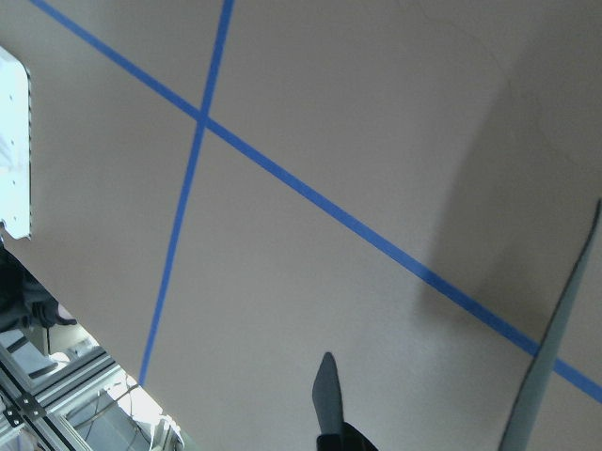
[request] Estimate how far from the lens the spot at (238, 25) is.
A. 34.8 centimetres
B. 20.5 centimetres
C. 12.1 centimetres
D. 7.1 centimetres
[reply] A
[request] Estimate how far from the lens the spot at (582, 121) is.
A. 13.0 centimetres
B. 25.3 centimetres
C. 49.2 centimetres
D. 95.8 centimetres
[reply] B
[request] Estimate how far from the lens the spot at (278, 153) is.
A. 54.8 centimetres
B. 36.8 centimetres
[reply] B
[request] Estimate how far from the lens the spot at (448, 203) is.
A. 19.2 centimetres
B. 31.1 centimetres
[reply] B
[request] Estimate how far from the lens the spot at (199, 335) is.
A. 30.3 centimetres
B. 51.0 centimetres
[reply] B
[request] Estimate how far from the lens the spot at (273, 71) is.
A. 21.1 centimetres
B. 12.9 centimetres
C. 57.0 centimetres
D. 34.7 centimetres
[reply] D
